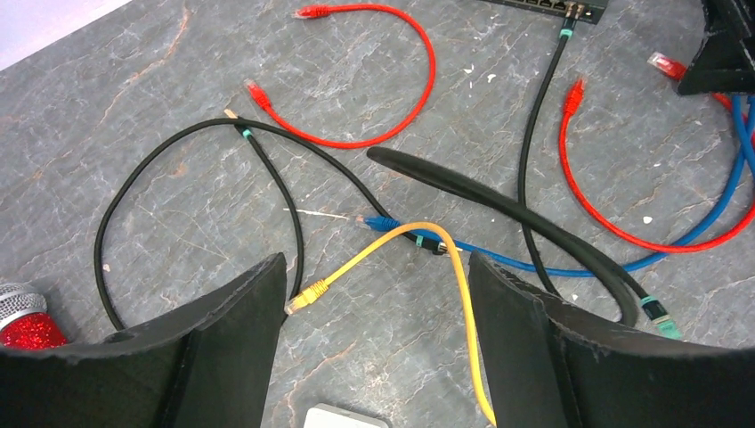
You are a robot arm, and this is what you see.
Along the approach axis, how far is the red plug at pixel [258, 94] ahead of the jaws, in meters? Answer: roughly 0.29 meters
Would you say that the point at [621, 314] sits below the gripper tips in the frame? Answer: yes
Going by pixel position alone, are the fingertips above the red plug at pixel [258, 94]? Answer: no
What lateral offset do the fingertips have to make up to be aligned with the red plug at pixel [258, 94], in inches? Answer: left: 5 inches
